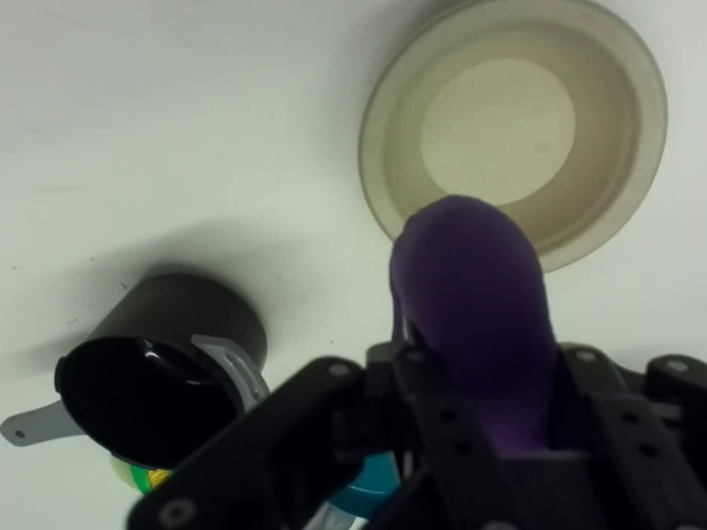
What's the depth of the surface at [571, 336] in this frame, in millimetres? Number only.
=> 386
Which one is closer up, the plate at pixel [497, 132] or the plushy at pixel [468, 271]?
=> plushy
The surface at [560, 285] is how far from the camera, in millimetres? Number only.
=> 365
